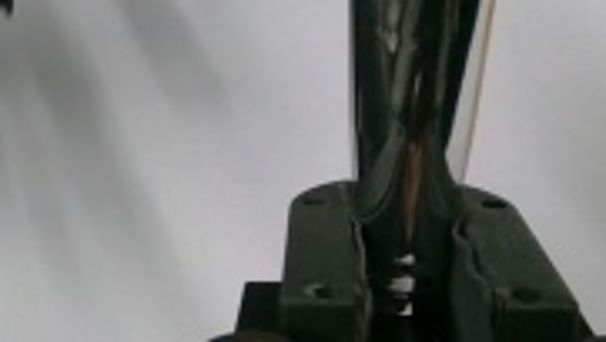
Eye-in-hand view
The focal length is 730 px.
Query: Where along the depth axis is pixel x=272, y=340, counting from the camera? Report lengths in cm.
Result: 7.3 cm
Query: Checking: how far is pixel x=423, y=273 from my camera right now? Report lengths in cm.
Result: 9.2 cm
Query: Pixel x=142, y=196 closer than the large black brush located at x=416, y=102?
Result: no
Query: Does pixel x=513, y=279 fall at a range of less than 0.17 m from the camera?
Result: yes
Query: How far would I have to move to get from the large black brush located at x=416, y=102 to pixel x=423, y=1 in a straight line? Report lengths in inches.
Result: 0.5 in
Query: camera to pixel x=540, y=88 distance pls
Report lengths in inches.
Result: 9.9 in
